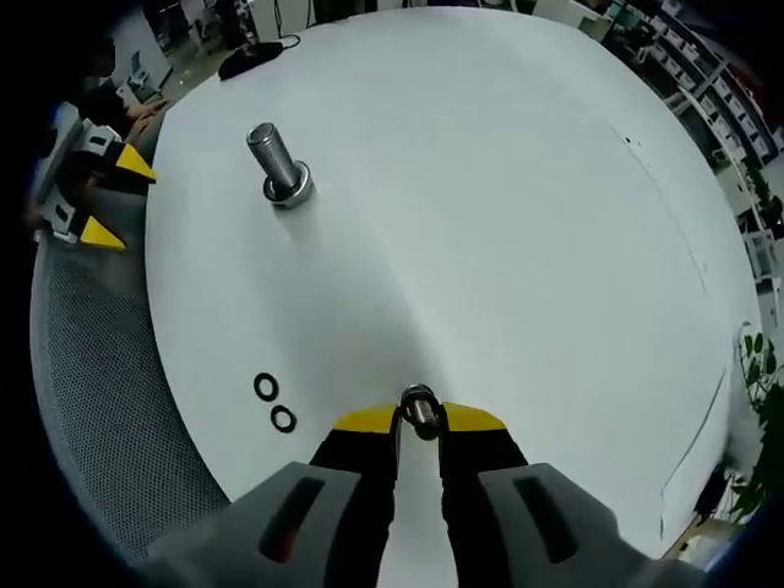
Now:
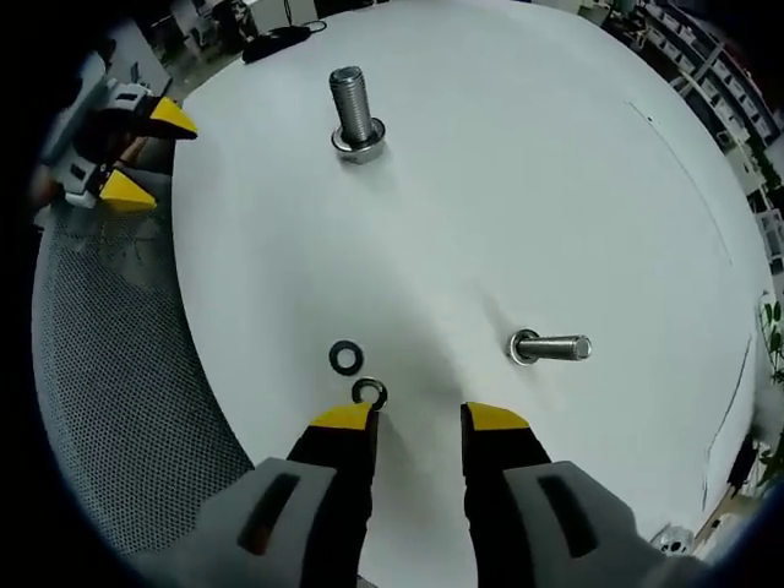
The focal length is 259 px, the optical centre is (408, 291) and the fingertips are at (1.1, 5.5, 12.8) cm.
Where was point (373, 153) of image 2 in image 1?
[299, 199]
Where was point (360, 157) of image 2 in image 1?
[288, 203]
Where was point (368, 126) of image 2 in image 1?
[293, 173]
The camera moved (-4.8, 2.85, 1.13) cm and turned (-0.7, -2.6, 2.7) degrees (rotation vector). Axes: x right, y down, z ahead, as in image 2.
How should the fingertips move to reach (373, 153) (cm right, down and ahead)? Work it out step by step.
Match in image 1: (299, 199)
Lens distortion: too large to triangulate
Depth by eye ≈ 15.5 cm
Right of the camera ≈ -2.4 cm
Down from the camera ≈ -9.3 cm
Offset = (right, down, depth) - fingertips = (-2.4, -9.3, 15.5) - (1.1, 5.5, 12.8) = (-3.5, -14.8, 2.7) cm
If I closed now, would that point be between the fingertips? no
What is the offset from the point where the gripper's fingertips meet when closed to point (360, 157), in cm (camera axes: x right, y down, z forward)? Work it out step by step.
Match in image 1: (288, 203)
Lens distortion: too large to triangulate
Depth by eye ≈ 15.5 cm
Right of the camera ≈ -3.2 cm
Down from the camera ≈ -9.0 cm
Offset = (right, down, depth) - fingertips = (-3.2, -9.0, 15.5) - (1.1, 5.5, 12.8) = (-4.3, -14.5, 2.7) cm
If I closed now, would that point be between the fingertips? no
